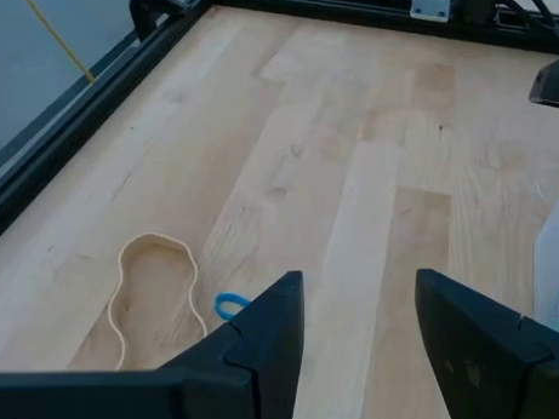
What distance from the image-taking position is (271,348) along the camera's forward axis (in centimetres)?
6.7

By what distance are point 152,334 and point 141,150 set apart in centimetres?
18.8

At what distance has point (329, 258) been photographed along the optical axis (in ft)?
0.999

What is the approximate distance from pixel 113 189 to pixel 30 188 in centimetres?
6.6

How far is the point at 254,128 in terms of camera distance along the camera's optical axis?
40.5cm

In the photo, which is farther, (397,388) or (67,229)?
(67,229)

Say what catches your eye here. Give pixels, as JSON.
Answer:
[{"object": "tan rubber band", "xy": [153, 288]}, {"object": "small blue rubber band", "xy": [228, 308]}]

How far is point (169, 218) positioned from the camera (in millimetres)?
338

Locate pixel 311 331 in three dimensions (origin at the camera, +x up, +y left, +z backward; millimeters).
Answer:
(-84, -22, -269)

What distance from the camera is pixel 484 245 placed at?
0.302 meters

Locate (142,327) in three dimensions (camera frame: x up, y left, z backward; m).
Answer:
(-0.081, 0.093, -0.279)

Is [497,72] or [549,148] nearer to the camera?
[549,148]

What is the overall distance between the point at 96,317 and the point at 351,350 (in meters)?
0.178

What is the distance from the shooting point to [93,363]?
0.266 metres

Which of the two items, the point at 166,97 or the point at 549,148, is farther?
the point at 166,97

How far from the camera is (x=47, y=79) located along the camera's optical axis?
6.662 ft

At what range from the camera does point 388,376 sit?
247mm

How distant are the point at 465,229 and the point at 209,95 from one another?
0.301m
